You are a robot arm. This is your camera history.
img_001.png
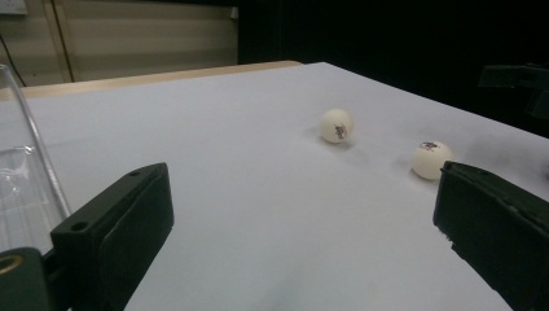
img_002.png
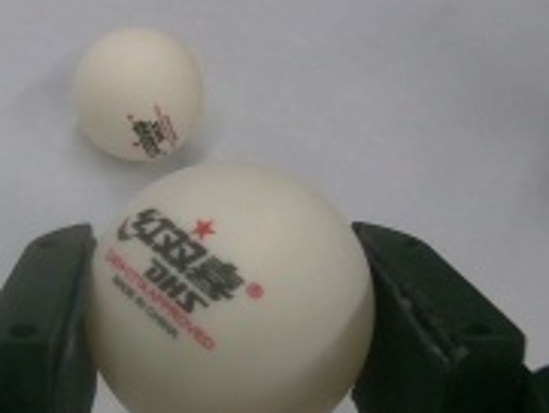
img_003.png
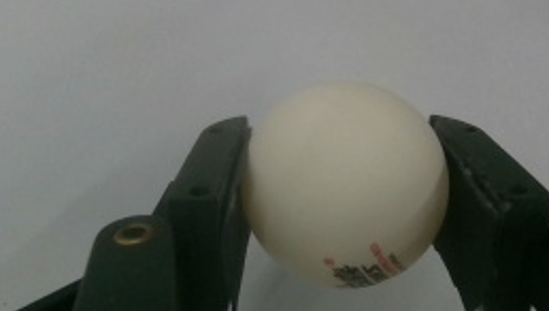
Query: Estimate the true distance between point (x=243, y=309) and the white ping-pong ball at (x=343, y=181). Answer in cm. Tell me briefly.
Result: ~7.7 cm
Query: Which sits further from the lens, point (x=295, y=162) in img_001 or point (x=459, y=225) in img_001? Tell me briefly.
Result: Point (x=295, y=162) in img_001.
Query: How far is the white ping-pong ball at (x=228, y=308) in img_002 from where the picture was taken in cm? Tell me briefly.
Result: 7.0 cm or so.
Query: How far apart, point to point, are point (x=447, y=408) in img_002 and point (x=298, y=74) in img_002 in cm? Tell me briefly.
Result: Around 20.9 cm, point to point.
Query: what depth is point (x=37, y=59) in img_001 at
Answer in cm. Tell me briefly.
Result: 117.2 cm.
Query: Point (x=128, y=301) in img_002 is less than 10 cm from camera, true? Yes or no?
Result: yes
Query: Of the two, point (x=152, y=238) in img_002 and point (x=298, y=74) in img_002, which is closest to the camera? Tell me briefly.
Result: Point (x=152, y=238) in img_002, it seems.
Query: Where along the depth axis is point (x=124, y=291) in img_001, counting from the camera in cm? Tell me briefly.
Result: That's 6.3 cm.
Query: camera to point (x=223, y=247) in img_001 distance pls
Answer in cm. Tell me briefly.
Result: Approximately 19.1 cm.
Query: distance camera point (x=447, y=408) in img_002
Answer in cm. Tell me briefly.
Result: 6.6 cm, roughly.
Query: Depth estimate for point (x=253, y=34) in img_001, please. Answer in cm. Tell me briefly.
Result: 145.7 cm or so.
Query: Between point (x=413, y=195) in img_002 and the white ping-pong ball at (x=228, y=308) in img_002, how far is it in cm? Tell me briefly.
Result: Somewhere around 18.5 cm.
